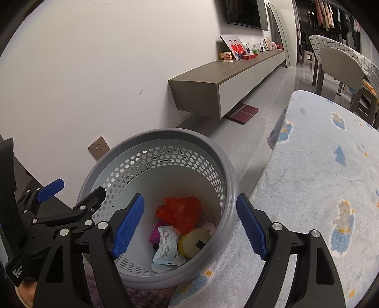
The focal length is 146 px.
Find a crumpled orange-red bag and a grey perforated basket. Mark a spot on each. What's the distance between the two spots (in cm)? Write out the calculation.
Crumpled orange-red bag: pixel (180, 211), depth ≈ 33.6 cm
Grey perforated basket: pixel (166, 131), depth ≈ 26.6 cm
Difference in the image plane ≈ 17.6 cm
Depth difference = 33.6 − 26.6 = 7.0 cm
Total distance = √(difference in the image plane² + depth difference²) = √(17.6² + 7.0²) = 18.9 cm
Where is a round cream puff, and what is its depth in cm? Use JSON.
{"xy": [195, 242], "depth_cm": 30.4}
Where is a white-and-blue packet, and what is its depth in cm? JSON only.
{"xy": [167, 249], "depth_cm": 29.2}
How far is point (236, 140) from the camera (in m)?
0.867
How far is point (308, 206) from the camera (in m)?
0.139
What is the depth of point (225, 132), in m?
0.930
